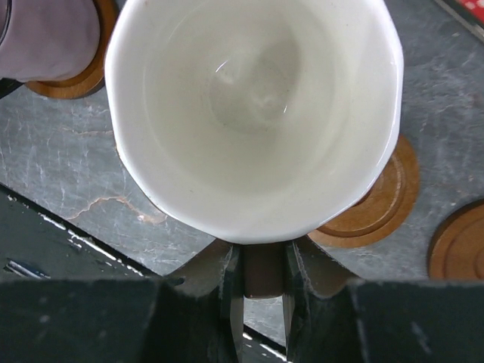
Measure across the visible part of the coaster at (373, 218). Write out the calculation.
True span ≈ 9.1 cm
Opposite edges: (338, 247), (417, 162)
Span in pixels = √((417 - 338)² + (247 - 162)²) = 116 px
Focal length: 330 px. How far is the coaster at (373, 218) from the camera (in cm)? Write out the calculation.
Depth = focal length × true span / span in pixels = 330 × 9.1 / 116 = 25.9 cm
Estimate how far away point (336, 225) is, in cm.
26.9
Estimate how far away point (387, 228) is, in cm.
26.2
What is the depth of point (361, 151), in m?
0.099
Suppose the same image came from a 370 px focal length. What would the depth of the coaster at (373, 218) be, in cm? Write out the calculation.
Depth = focal length × true span / span in pixels = 370 × 9.1 / 116 = 29.0 cm
